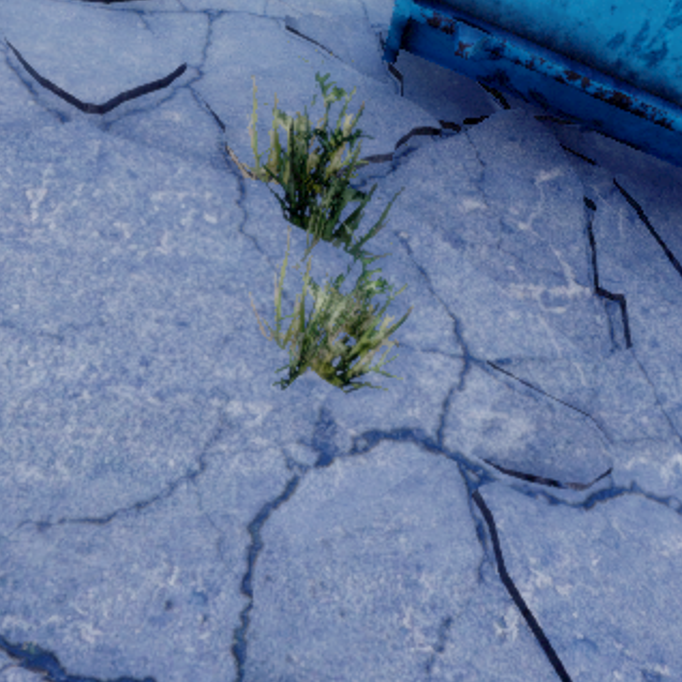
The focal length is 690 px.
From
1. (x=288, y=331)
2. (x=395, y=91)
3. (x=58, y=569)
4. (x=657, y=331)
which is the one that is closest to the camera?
(x=58, y=569)

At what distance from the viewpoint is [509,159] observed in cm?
327

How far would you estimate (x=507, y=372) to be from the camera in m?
2.48

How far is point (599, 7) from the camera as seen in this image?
253cm

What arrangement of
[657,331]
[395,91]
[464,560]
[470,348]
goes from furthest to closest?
[395,91]
[657,331]
[470,348]
[464,560]

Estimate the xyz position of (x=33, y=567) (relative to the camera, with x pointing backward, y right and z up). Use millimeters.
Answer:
(-1765, -736, -561)

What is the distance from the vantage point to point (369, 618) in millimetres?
1778

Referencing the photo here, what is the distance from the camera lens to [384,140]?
313 centimetres

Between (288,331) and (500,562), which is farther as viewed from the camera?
(288,331)

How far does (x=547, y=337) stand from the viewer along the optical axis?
2657mm

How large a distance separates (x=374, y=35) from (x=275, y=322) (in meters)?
2.13

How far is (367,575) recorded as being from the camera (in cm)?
187

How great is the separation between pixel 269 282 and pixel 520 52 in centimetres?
134

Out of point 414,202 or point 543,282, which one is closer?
point 543,282

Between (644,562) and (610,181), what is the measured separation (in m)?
2.11

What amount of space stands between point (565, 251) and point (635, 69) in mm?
764

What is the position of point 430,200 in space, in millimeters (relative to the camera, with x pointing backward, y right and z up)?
(-3039, 413, 610)

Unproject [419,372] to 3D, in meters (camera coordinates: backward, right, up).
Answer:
(-2.41, 0.29, -0.12)

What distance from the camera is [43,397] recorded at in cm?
204

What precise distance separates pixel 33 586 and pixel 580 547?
4.95 ft

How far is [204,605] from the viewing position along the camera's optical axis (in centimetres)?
178

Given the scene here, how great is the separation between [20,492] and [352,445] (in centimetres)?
91

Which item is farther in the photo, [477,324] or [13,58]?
[13,58]
